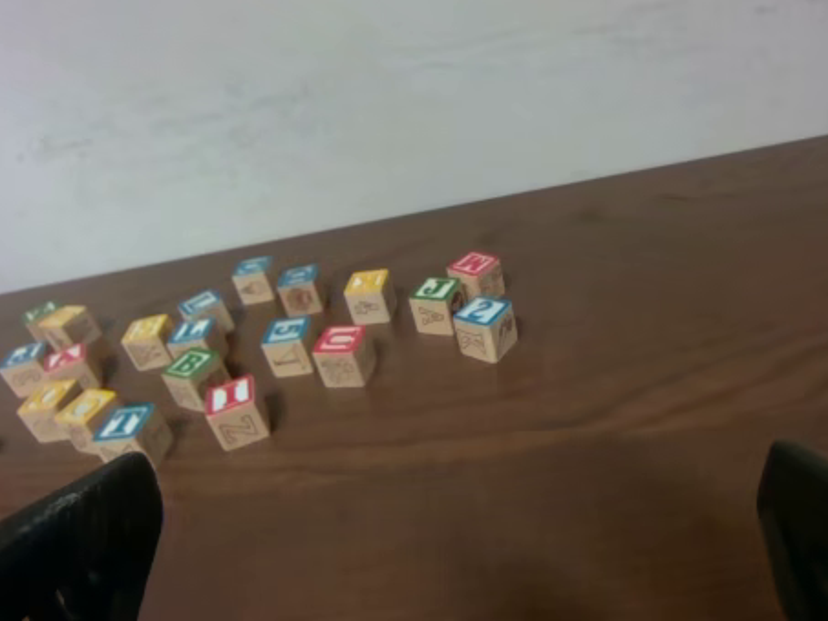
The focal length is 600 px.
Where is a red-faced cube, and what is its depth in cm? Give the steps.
Location: (346, 355)
Edges: (313, 356), (373, 356)
Apparent size = 373 - 313 = 60 px
True size ≈ 3.9 cm
Distance = focal length · true size / apparent size = 600 · 3.9 / 60 = 39.0 cm
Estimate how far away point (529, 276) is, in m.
0.468
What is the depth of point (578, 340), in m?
0.387
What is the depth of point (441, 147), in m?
0.590
